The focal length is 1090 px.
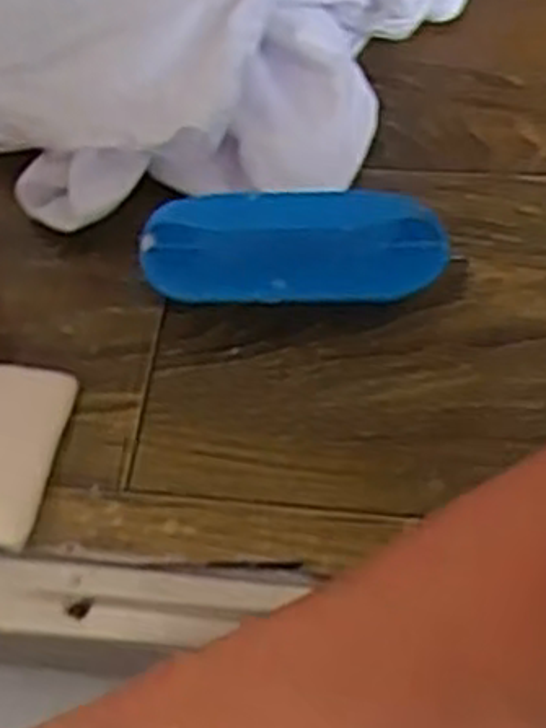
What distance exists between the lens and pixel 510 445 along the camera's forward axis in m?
0.433

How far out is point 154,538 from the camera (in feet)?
1.400

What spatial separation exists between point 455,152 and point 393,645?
0.256 metres

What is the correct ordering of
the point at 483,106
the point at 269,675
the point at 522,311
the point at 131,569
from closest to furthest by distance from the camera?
the point at 269,675
the point at 131,569
the point at 522,311
the point at 483,106

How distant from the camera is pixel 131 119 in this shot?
0.462m

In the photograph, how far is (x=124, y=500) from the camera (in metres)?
0.436

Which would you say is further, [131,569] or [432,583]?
[131,569]

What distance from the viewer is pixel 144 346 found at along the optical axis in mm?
474

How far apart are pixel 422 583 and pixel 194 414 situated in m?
0.145

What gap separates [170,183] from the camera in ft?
1.641

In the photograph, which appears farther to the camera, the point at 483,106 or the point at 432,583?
the point at 483,106

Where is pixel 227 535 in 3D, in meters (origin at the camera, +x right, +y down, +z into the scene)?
(-0.018, 0.066, 0.425)

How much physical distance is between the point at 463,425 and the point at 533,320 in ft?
0.199

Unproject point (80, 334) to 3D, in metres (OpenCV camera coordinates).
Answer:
(-0.084, -0.013, 0.478)

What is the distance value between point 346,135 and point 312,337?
0.106m

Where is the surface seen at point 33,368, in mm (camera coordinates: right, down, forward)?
(-102, 2, 462)

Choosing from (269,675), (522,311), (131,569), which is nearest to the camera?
(269,675)

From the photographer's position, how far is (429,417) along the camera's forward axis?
44.3 centimetres

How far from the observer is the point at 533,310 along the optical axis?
465 mm

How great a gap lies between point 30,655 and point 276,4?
295mm

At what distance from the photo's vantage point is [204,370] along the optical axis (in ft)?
1.525

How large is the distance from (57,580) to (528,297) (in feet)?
0.747

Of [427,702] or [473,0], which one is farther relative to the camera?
[473,0]
